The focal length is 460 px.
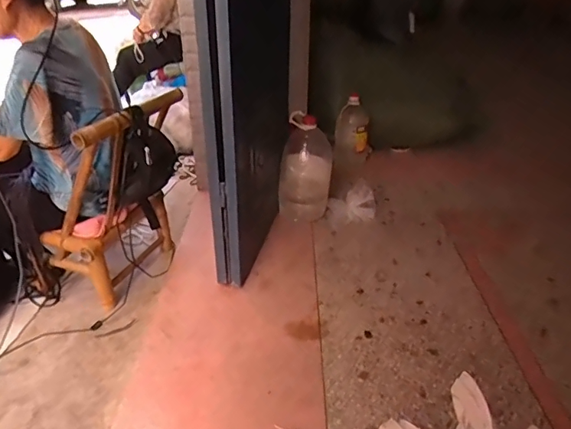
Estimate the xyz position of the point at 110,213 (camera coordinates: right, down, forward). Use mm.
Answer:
(-506, -3, 1325)

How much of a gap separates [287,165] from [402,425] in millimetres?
1099

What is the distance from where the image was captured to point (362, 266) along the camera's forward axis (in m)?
1.580

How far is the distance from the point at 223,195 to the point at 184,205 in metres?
0.689

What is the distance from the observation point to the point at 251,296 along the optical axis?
141.7 cm

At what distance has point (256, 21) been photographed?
164.8 centimetres

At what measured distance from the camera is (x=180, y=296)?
142.7cm

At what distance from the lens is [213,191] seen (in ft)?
4.270

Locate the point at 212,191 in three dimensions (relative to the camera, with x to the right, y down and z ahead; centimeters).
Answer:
(-20.9, -6.7, 130.8)

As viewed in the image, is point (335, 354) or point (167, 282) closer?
point (335, 354)

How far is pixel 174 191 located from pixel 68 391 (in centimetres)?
115.0

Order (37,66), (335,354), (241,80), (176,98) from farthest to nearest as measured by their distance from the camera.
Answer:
(241,80), (176,98), (335,354), (37,66)

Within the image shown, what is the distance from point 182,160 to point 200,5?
132.6cm

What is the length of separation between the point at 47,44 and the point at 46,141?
232 mm

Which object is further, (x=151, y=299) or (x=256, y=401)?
(x=151, y=299)

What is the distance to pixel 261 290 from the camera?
1.452 m

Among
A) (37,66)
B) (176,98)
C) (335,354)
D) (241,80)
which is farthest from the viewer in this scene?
(241,80)

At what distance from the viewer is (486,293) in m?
1.449

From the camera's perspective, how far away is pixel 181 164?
231.0cm

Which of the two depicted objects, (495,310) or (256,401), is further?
(495,310)

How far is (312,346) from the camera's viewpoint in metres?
1.253

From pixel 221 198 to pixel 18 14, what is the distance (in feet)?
2.196

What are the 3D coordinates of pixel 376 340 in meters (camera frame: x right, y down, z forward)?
(0.256, 0.356, 1.295)
